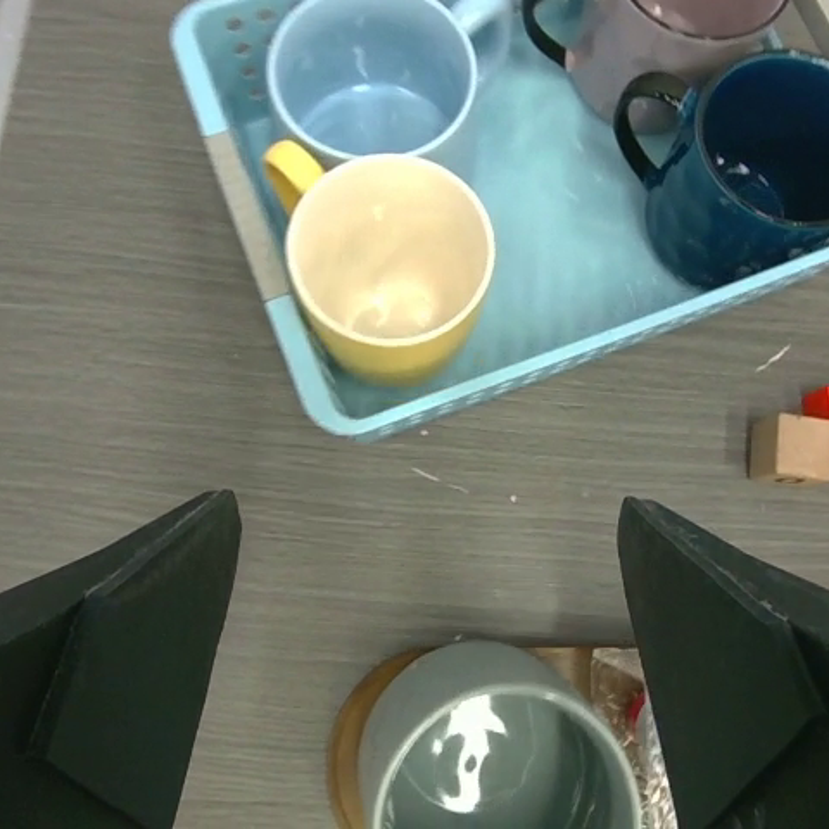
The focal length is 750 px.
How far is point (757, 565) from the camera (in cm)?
10.2
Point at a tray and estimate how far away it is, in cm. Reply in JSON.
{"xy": [588, 297], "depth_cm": 39.5}
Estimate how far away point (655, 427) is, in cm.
38.7
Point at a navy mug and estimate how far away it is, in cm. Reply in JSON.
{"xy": [765, 182], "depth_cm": 39.6}
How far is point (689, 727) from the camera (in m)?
0.108
